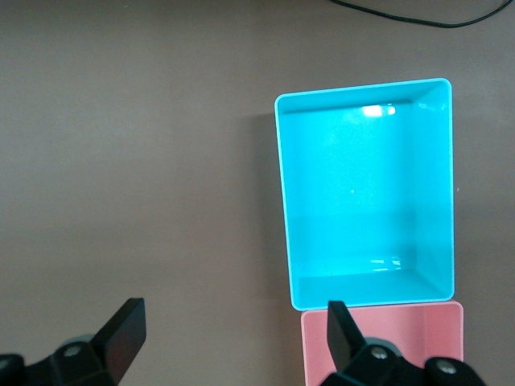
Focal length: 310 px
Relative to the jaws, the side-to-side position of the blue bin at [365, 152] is 19.8 centimetres to the right.
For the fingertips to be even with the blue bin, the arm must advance 38.4 centimetres.
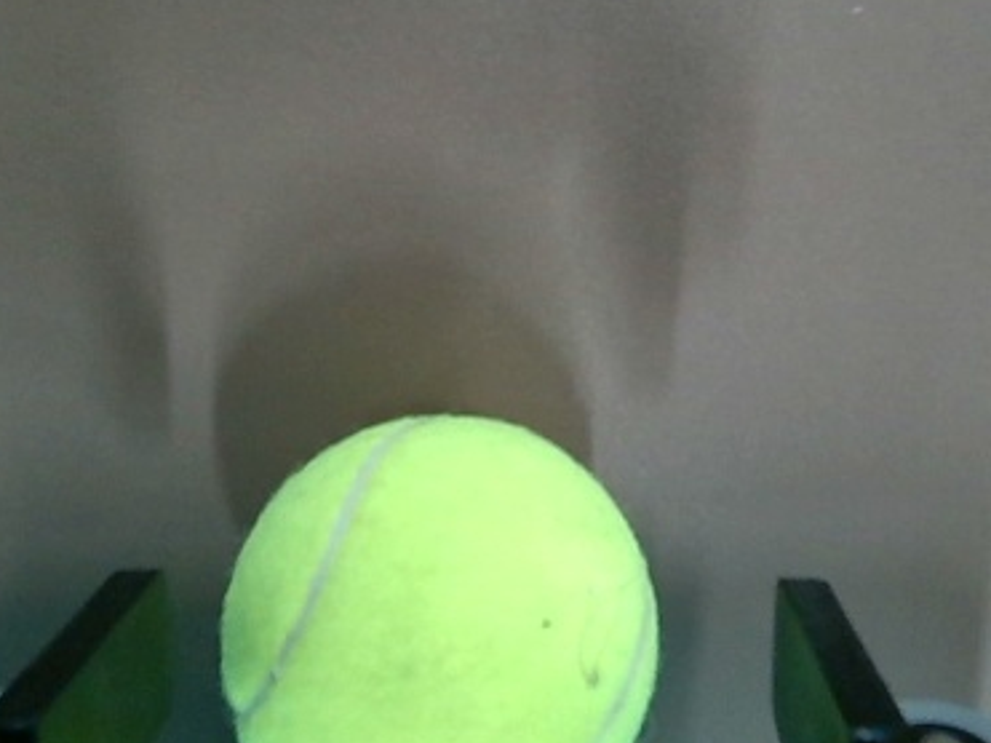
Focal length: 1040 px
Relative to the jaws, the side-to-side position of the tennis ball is 0.5 centimetres to the left.
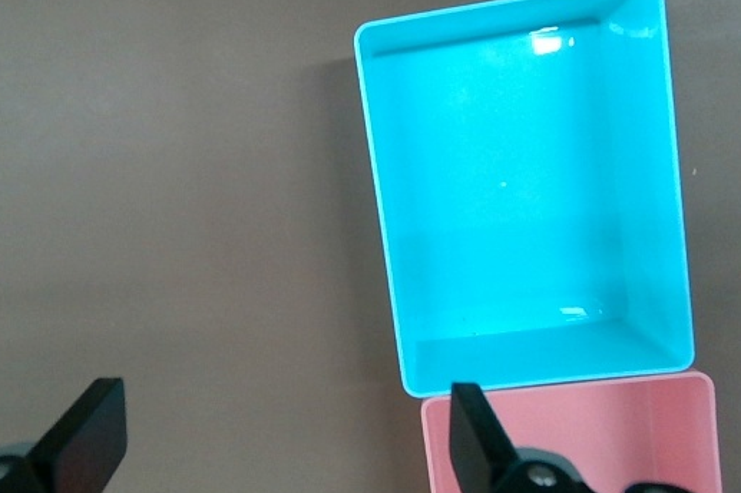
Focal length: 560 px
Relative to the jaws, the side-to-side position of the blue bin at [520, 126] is 20.3 centimetres to the right.
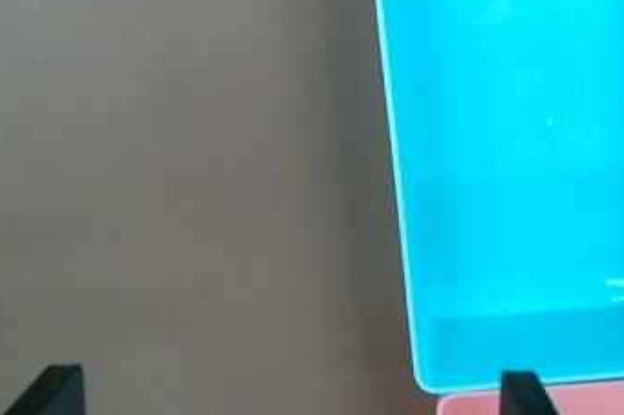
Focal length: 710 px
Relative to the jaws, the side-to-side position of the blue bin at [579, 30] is 19.3 centimetres to the right.
